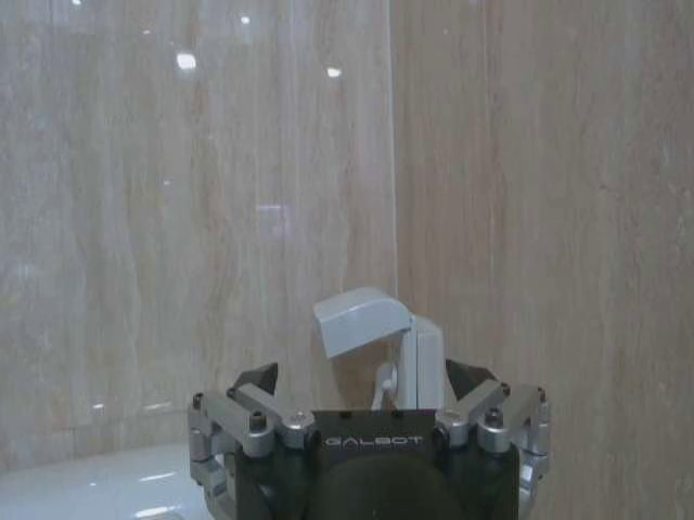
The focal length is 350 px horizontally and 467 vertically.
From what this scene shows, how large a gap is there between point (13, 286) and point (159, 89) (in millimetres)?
231

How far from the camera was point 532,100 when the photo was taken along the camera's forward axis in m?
0.26

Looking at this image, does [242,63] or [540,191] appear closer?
[540,191]

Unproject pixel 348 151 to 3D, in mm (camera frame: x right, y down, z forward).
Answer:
(-4, -120, 470)

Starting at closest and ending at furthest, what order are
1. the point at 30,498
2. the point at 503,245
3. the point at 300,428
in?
1. the point at 300,428
2. the point at 503,245
3. the point at 30,498

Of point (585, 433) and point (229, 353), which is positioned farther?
point (229, 353)

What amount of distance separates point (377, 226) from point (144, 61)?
329mm

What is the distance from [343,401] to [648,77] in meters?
0.37

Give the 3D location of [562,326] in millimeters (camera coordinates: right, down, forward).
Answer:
(143, 29, 237)

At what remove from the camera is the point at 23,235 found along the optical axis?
38.6 cm

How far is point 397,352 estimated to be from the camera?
0.43 metres

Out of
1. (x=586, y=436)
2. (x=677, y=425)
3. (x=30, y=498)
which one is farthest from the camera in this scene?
(x=30, y=498)

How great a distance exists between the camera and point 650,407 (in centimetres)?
18.3

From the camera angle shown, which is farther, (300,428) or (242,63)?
(242,63)

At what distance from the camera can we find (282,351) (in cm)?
43.6

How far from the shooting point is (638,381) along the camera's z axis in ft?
0.62

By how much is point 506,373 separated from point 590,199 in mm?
132

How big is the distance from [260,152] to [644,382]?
40.9 centimetres

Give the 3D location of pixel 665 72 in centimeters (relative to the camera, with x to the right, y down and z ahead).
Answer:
(15.2, -7.3, 16.9)

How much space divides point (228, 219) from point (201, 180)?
49 millimetres

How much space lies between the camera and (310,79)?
46.6cm

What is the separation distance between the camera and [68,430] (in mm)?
394

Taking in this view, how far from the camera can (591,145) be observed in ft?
0.69
